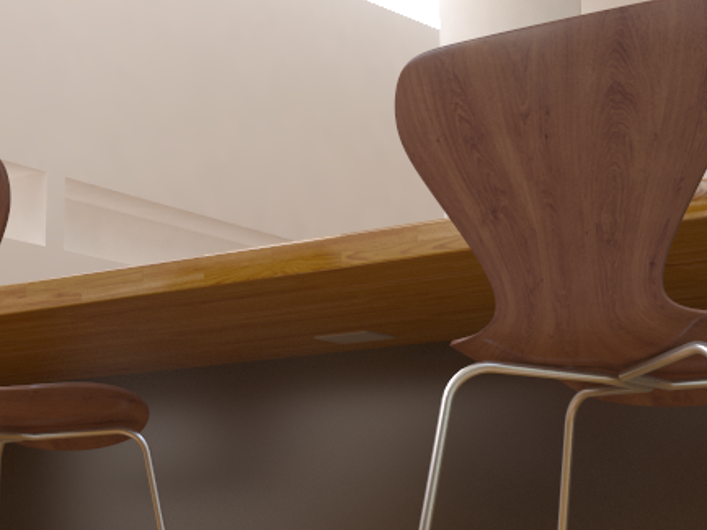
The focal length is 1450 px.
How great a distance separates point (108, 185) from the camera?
532 centimetres

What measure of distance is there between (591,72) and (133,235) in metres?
4.44

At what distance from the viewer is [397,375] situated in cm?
280

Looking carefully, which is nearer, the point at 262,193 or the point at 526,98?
the point at 526,98

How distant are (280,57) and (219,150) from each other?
645mm

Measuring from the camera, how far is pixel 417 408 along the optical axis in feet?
9.08

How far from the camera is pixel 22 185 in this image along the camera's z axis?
513 centimetres

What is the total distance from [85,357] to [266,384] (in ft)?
1.19

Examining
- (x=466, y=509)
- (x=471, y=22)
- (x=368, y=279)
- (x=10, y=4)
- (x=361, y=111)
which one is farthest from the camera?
(x=361, y=111)

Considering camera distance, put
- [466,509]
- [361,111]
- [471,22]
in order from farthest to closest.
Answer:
[361,111] > [471,22] > [466,509]

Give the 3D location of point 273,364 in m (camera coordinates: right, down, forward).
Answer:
(-0.16, 0.20, 2.98)

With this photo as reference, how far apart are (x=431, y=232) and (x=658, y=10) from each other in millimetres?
629

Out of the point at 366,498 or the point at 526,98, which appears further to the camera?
the point at 366,498

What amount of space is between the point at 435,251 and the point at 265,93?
4.32 m

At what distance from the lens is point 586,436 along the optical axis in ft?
8.40

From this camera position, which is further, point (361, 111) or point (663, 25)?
point (361, 111)

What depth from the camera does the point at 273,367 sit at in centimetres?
298

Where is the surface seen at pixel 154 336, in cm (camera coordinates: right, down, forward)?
(-36, 13, 265)

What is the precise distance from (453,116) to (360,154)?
17.2ft

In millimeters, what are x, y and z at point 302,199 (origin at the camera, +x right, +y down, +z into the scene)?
(-215, -281, 6314)

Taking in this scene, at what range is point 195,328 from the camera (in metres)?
2.56

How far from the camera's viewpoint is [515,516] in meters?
2.62

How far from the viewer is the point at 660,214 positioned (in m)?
1.38
